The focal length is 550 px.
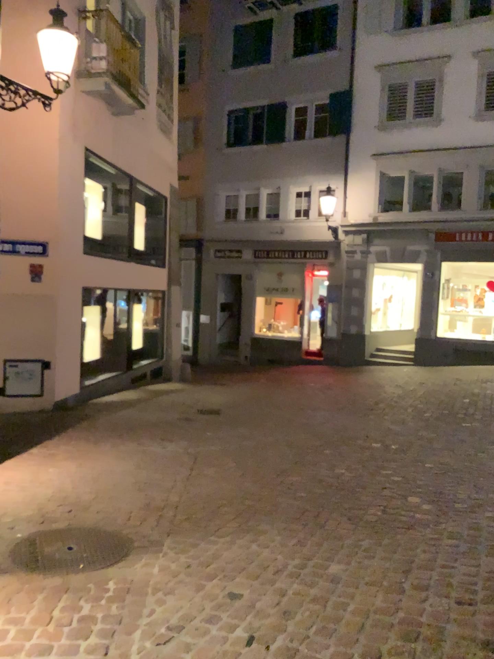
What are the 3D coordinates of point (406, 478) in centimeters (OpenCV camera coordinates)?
(125, 122, 429)

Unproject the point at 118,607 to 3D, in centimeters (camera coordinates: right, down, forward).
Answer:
(-59, 132, 254)

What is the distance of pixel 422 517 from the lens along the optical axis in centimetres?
346

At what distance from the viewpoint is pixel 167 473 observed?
4.77 metres

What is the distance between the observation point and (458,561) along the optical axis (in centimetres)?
282

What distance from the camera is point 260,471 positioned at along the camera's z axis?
4789mm

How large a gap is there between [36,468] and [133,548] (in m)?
1.94

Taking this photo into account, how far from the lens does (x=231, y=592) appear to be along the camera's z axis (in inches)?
104

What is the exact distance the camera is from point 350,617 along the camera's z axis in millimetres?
2357

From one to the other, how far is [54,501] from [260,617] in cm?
211

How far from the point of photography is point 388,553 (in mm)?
2959

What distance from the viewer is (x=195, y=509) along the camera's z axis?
385 cm

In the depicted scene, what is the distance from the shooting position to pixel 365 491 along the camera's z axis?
160 inches

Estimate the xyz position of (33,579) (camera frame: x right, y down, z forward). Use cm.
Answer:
(-108, 130, 279)
